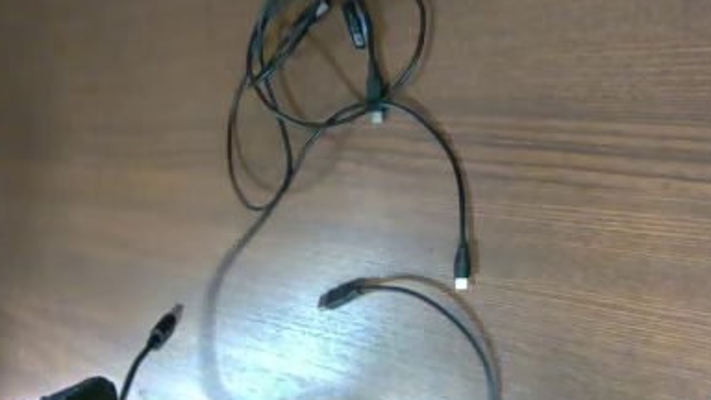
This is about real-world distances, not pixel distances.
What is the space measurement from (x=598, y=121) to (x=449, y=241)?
12.6 centimetres

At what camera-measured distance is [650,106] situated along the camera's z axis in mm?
300

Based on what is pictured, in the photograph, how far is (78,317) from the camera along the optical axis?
2.490 ft

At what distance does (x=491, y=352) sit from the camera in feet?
1.257

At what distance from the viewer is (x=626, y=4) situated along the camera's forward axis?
0.302m

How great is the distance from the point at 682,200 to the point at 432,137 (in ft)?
0.521

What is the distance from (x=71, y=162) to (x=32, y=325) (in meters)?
0.270

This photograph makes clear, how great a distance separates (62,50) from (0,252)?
0.346 meters

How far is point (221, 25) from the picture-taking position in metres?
0.520

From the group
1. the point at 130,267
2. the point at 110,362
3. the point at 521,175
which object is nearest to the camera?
the point at 521,175

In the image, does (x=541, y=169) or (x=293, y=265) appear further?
(x=293, y=265)

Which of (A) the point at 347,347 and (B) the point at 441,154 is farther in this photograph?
(A) the point at 347,347

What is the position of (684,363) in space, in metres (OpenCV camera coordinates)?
(0.176, 0.088, 0.304)

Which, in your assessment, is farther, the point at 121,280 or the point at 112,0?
the point at 121,280

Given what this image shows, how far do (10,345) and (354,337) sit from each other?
26.29 inches

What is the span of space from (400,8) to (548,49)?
11.0cm

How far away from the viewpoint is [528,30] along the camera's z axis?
339mm

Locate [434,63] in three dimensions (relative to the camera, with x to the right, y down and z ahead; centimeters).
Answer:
(5.2, -8.8, 38.5)

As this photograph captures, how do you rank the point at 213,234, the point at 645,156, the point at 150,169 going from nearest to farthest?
1. the point at 645,156
2. the point at 213,234
3. the point at 150,169

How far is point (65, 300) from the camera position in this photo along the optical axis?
30.53 inches

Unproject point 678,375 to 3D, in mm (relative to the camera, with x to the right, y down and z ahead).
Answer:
(174, 94, 307)

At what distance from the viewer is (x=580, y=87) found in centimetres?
32.4

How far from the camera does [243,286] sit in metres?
0.543
